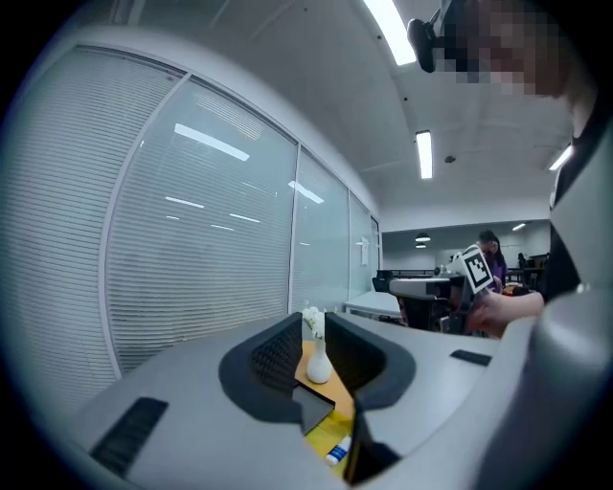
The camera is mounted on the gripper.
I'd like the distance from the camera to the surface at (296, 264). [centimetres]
about 115.2 cm
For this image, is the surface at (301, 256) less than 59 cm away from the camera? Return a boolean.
false
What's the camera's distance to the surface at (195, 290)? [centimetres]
about 60.0 cm
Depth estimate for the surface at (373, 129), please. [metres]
about 2.084 m
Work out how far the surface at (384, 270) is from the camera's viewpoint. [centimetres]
about 242.9 cm
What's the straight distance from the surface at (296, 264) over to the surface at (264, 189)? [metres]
about 0.623 m
